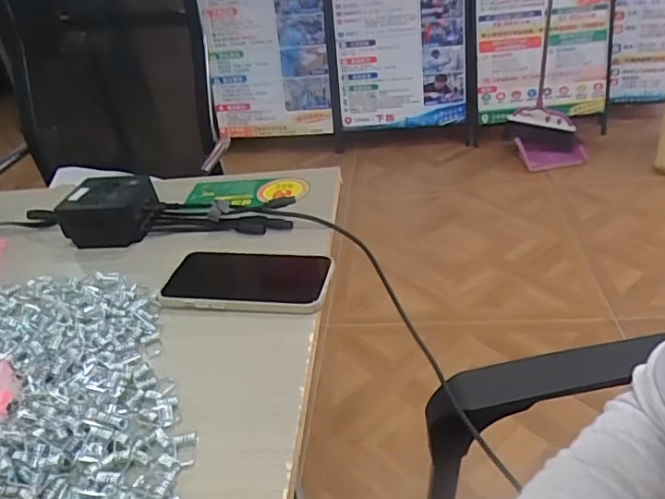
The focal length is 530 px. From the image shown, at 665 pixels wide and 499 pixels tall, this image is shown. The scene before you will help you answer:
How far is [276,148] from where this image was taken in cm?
244.4

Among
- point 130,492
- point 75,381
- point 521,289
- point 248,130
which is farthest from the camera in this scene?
point 248,130

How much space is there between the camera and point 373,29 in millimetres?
2397

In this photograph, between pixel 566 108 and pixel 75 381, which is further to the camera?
pixel 566 108

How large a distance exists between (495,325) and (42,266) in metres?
1.142

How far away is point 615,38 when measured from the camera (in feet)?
6.883

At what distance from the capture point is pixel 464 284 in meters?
1.531

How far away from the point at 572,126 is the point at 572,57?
0.270 m

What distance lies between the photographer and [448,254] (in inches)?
64.95

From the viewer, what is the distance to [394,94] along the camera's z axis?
2.398 m

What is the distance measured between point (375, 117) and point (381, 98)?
4.26 inches

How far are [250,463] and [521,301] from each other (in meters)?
1.255

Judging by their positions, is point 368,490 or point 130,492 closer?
point 130,492

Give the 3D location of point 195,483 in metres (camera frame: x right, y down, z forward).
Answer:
(-0.082, 0.141, 0.325)

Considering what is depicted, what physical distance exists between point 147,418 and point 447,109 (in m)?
2.122

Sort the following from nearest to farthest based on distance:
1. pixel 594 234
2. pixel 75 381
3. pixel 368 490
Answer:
pixel 75 381 < pixel 368 490 < pixel 594 234

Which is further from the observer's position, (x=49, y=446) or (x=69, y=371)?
(x=69, y=371)

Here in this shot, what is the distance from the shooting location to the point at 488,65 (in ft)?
7.139

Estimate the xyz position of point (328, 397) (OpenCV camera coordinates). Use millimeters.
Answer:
(-9, 354, 1271)

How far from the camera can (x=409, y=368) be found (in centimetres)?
130.1

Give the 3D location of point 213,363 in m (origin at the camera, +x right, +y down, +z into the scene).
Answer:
(-0.089, 0.086, 0.407)

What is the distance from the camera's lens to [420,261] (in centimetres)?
166.3

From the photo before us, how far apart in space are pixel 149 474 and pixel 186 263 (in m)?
0.211
